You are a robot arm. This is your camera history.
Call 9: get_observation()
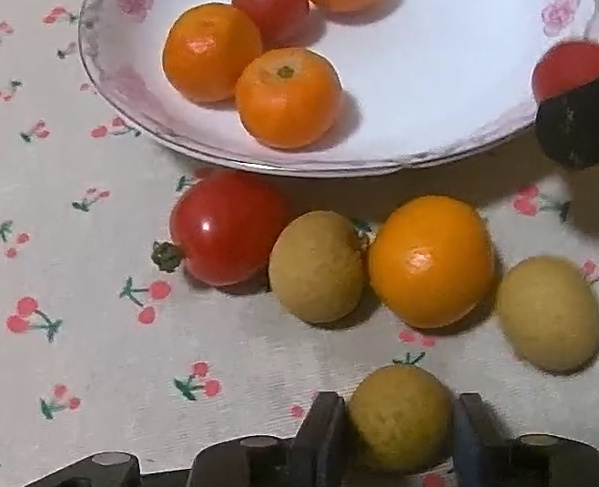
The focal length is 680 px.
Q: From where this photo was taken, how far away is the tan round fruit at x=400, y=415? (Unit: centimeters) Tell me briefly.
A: 14.1 cm.
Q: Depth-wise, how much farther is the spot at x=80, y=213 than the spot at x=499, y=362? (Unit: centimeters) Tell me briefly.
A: Something like 3.8 cm.
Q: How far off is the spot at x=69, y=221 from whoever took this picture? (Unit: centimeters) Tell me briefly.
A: That's 21.6 cm.
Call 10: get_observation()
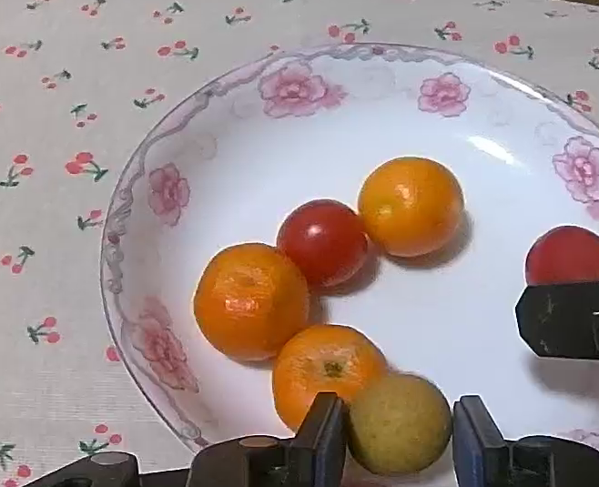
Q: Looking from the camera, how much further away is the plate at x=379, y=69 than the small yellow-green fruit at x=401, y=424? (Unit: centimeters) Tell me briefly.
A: 12.1 cm.
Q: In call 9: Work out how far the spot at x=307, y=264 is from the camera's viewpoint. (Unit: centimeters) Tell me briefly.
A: Roughly 17.5 cm.
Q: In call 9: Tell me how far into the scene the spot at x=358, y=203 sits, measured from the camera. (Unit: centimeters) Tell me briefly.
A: Its depth is about 20.9 cm.
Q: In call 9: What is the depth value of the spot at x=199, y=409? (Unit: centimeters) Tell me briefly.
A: Roughly 17.9 cm from the viewpoint.
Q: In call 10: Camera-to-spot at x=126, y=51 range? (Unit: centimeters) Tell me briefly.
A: I'd say 30.8 cm.
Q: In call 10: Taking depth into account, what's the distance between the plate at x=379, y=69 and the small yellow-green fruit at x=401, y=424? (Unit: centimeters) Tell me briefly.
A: Around 16.2 cm.
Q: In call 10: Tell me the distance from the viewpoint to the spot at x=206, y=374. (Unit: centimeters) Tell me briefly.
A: About 19.5 cm.
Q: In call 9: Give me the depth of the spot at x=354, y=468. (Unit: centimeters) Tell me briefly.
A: Around 16.6 cm.
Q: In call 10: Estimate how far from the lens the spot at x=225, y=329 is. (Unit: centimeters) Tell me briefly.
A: 19.2 cm or so.
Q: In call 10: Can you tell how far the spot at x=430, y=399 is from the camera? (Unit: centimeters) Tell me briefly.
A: The spot at x=430, y=399 sits about 14.5 cm away.
